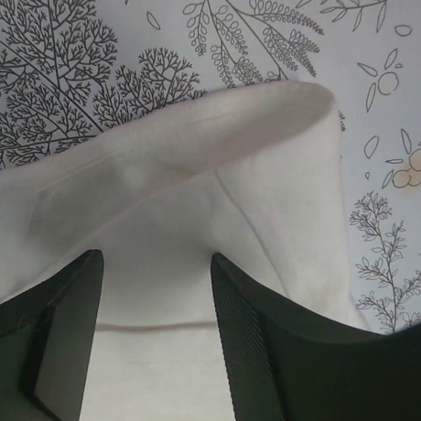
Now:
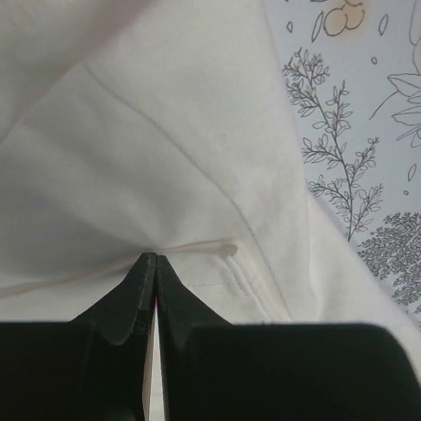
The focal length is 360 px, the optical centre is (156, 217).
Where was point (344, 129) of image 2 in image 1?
[397, 258]
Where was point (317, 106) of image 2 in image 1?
[378, 235]
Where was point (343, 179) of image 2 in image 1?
[390, 299]
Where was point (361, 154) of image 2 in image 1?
[409, 281]
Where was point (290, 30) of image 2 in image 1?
[367, 177]
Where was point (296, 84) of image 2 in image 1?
[365, 215]
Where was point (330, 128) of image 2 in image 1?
[386, 254]
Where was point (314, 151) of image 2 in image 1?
[369, 270]
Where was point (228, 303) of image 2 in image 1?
hidden
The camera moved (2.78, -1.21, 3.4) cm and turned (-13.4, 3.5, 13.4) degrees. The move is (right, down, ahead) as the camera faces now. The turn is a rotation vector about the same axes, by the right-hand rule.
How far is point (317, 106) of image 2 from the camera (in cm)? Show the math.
In image 1: (378, 235)
Lens distortion: small
Without the rotation = (378, 235) rotated by (13.4, -3.5, -13.4) degrees = (344, 102)
Shift in x = 344 - 317 = 27 px
Pixels from centre = 344 - 156 = 188 px
Depth = (focal length × move right - pixels from centre × move ahead) / shift = (360 × 2.78 - 188 × 3.4) / 27 = (1000.8 - 639.2) / 27 = 361.6 / 27 = 13.4 cm
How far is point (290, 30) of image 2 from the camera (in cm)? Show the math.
In image 1: (367, 177)
Lens distortion: small
Without the rotation = (367, 177) rotated by (13.4, -3.5, -13.4) degrees = (327, 43)
Shift in x = 327 - 290 = 37 px
Pixels from centre = 327 - 156 = 171 px
Depth = (focal length × move right - pixels from centre × move ahead) / shift = (360 × 2.78 - 171 × 3.4) / 37 = (1000.8 - 581.4) / 37 = 419.4 / 37 = 11.3 cm
